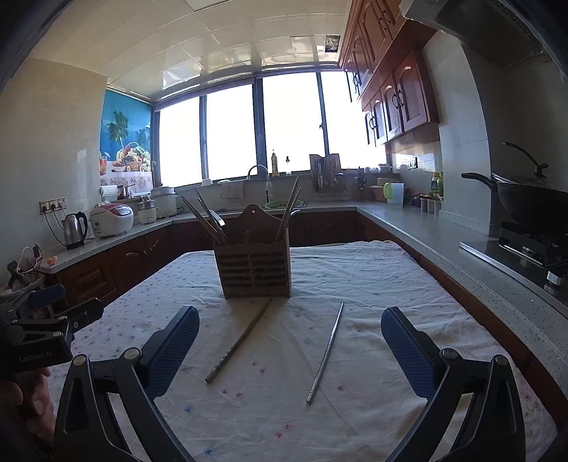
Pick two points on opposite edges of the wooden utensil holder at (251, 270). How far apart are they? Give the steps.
Actual size: about 14.8 cm
Opposite edges: (219, 276), (290, 262)
Size in the image = sqrt((290 - 219)^2 + (276 - 262)^2) = 72 px
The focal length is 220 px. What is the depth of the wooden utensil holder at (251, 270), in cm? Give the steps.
Depth = focal length * actual size / size in the image = 220 * 14.8 / 72 = 45.2 cm
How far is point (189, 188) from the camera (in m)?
2.102
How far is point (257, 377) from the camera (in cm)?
23.1
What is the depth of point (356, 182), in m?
1.753
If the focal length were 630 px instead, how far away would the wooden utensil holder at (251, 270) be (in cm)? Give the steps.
Depth = focal length * actual size / size in the image = 630 * 14.8 / 72 = 129.5 cm
